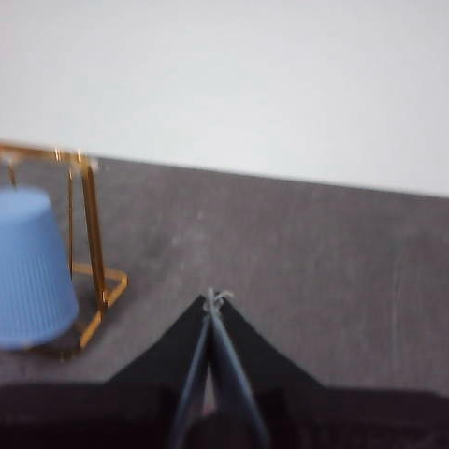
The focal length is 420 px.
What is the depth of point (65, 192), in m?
0.674
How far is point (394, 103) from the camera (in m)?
0.693
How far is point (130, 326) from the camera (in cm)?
41.6
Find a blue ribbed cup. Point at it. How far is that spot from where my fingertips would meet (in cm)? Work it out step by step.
Where the fingertips would meet: pixel (218, 324), depth ~ 12.3 cm
Blue ribbed cup: pixel (25, 304), depth ~ 32.3 cm
Forward = object depth - fingertip depth = 32.3 - 12.3 = 20.0 cm
Right of the fingertips ~ -14.5 cm
Down from the fingertips ~ 3.2 cm
Distance = sqrt(forward**2 + right**2 + down**2) = sqrt(20.0**2 + (-14.5)**2 + 3.2**2) = 24.9 cm
